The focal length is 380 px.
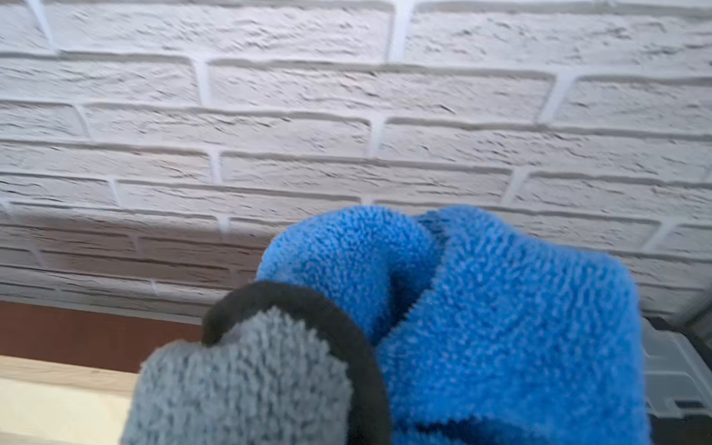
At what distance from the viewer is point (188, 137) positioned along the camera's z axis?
0.380 meters

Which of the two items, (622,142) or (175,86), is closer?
(175,86)

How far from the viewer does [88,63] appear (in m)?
0.321

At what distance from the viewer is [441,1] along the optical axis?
322 millimetres

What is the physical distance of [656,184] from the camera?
17.19 inches

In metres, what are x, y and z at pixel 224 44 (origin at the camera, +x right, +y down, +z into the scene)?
(-0.116, -0.143, 0.325)

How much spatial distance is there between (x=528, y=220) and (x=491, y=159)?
9.4cm

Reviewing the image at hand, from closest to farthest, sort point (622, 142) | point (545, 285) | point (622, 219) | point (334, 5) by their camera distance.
point (545, 285) < point (334, 5) < point (622, 142) < point (622, 219)

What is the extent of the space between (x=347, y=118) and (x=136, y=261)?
36.5cm

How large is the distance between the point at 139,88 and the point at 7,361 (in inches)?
10.26

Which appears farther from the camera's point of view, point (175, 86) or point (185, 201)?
point (185, 201)

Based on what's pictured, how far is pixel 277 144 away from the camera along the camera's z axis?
1.293ft

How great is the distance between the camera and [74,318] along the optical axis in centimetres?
55.3

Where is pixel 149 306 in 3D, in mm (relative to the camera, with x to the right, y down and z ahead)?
(-344, 129, 576)

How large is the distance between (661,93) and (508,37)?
14.3cm

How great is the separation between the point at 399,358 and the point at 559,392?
27 mm

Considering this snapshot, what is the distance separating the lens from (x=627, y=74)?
0.368 metres

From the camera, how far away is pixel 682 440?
0.388 metres

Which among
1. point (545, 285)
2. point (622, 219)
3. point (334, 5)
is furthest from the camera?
point (622, 219)

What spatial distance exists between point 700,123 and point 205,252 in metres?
0.528

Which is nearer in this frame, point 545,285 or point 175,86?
point 545,285

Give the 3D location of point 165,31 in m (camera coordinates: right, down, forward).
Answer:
(-0.164, -0.152, 0.313)

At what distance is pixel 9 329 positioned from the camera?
52.4 centimetres
